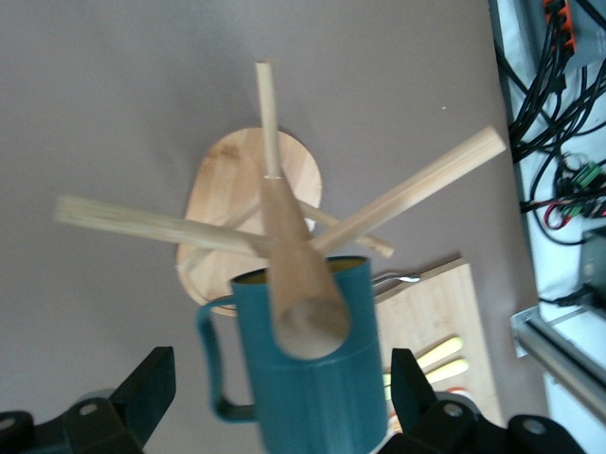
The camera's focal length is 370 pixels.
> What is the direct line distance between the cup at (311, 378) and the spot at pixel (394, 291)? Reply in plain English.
Roughly 33.7cm.
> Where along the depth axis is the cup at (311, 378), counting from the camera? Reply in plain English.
About 13.5cm from the camera.
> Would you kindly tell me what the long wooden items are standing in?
A teal mug.
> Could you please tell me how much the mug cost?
Sorry, the photo can't show that.
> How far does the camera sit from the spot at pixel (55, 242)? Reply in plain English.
Somewhere near 38.3cm.
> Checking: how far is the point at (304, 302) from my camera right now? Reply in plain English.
Somewhere near 11.1cm.
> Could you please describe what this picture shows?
A robot gripper's camera looks down at a teal mug holding wooden sticks or utensils, with wooden boards on a grey surface and a tangle of cables off to the right.
